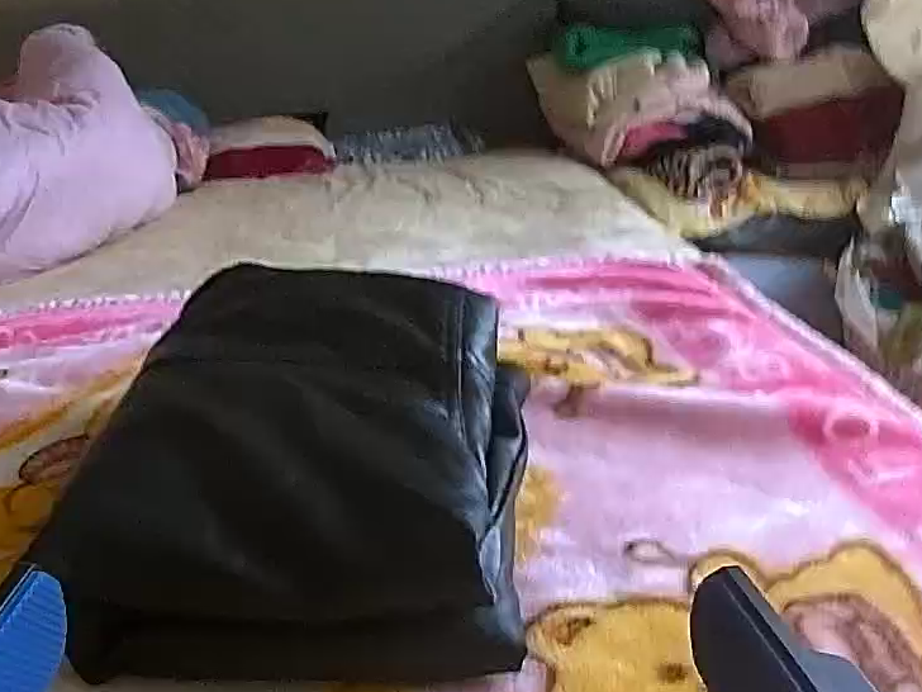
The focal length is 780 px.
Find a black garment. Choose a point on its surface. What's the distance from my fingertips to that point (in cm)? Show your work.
Where the fingertips would meet: pixel (385, 574), depth ≈ 12.9 cm
Black garment: pixel (295, 497), depth ≈ 30.4 cm
Ahead = object depth - fingertip depth = 30.4 - 12.9 = 17.5 cm
Right of the fingertips ≈ -3.4 cm
Down from the fingertips ≈ 1.8 cm
Distance = sqrt(ahead^2 + right^2 + down^2) = sqrt(17.5^2 + (-3.4)^2 + 1.8^2) = 17.9 cm
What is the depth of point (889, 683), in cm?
25.1
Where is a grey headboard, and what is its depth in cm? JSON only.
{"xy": [359, 33], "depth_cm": 199.2}
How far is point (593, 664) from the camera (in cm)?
29.6
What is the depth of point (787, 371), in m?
0.538
